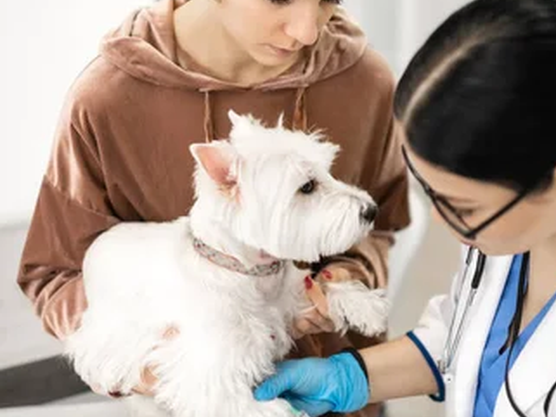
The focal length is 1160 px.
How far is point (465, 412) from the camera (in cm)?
139.2
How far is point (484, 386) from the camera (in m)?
1.377
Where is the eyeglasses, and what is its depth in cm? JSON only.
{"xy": [452, 211], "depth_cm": 117.2}
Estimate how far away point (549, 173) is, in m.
1.117
